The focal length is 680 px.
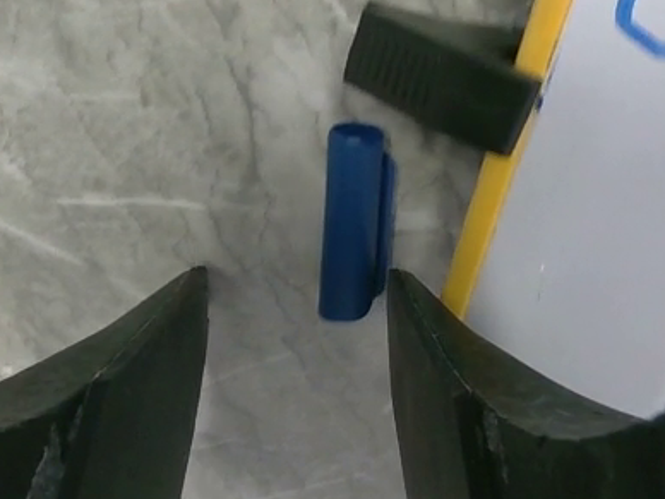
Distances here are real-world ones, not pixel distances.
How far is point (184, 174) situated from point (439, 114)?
0.060 m

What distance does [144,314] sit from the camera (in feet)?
0.373

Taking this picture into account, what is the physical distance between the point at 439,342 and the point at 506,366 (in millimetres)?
12

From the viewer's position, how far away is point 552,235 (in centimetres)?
11.5

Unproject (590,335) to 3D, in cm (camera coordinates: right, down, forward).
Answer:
(4.4, 1.5, 11.8)

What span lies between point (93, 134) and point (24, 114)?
1.4cm

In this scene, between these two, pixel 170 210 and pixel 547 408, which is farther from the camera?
pixel 170 210

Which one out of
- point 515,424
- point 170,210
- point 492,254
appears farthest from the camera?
point 170,210

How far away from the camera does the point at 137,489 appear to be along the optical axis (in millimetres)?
98

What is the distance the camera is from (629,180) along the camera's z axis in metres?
0.104

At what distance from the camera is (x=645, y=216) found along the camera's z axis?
10.5 cm

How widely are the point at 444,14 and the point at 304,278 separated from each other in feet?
0.210

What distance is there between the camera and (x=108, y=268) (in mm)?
148

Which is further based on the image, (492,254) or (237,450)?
(237,450)

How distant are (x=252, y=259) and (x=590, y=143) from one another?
7.6cm

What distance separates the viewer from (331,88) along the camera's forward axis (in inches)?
5.23

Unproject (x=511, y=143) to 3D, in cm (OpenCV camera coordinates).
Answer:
(2.7, -1.6, 10.0)

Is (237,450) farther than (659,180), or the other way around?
(237,450)

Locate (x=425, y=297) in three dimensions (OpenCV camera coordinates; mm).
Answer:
(17, 9, 124)

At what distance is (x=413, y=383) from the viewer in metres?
0.107

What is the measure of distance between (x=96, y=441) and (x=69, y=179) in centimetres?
7.4

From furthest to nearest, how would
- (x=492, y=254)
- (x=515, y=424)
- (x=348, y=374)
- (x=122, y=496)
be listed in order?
(x=348, y=374) → (x=492, y=254) → (x=122, y=496) → (x=515, y=424)

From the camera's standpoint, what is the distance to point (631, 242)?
0.108 m
